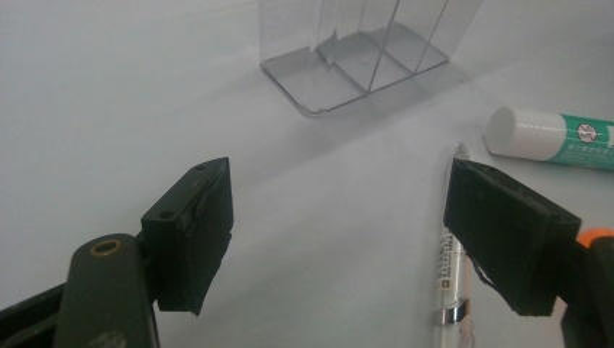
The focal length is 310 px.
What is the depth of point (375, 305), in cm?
11.6
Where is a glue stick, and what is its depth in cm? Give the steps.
Pixel: (529, 134)
Endpoints: (548, 160), (554, 113)
Size in pixels = √((554 - 548)² + (160 - 113)²) = 47 px
Actual size ≈ 2.4 cm
Depth = focal length · actual size / size in pixels = 310 · 2.4 / 47 = 15.8 cm
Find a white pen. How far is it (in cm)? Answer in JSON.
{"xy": [452, 332], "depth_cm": 11.3}
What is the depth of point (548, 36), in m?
0.263
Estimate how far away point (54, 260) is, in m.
0.115
